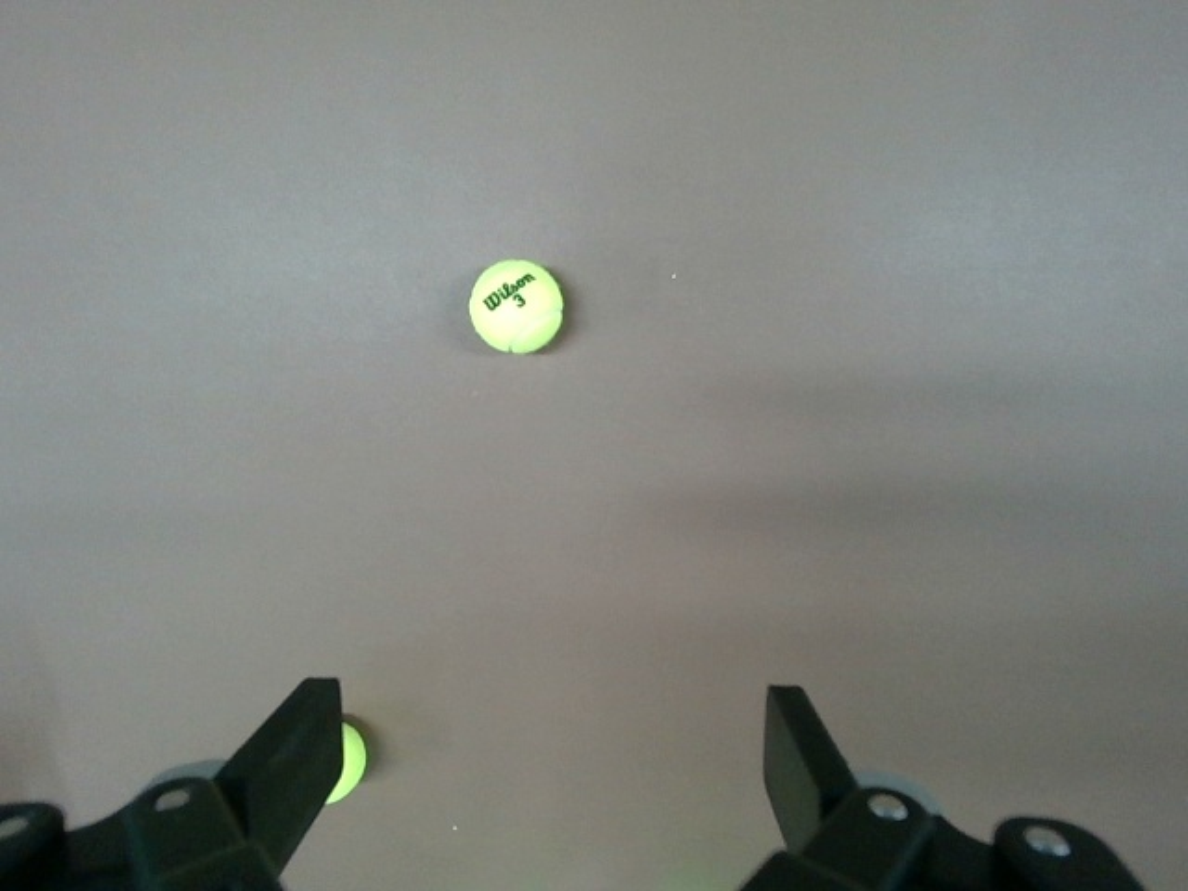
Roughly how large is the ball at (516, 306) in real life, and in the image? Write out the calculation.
True size ≈ 6.7 cm
Endpoints: (516, 260), (516, 353)
Apparent size = 353 - 260 = 93 px
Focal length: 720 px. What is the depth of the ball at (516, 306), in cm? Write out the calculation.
Distance = focal length × true size / apparent size = 720 × 6.7 / 93 = 51.9 cm
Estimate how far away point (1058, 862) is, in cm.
9.1
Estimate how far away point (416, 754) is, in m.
0.65
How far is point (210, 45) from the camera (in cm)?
54.3
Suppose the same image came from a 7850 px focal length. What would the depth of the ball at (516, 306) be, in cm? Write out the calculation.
Distance = focal length × true size / apparent size = 7850 × 6.7 / 93 = 565.5 cm
